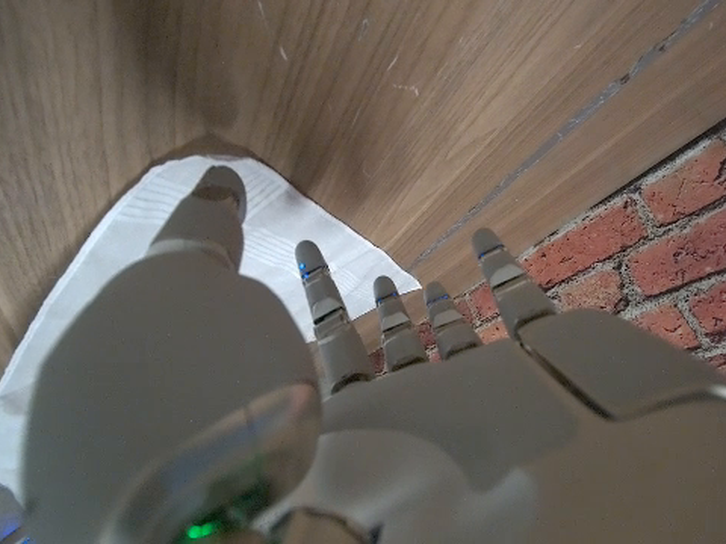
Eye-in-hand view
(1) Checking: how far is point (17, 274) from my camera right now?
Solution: 18.7 cm.
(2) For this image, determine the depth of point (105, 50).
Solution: 11.6 cm.
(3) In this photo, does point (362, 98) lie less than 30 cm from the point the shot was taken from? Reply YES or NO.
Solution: YES.
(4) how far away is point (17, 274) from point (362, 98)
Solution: 21.1 cm.
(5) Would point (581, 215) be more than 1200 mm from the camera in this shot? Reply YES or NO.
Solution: NO.
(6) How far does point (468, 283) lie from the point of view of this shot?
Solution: 60.8 cm.
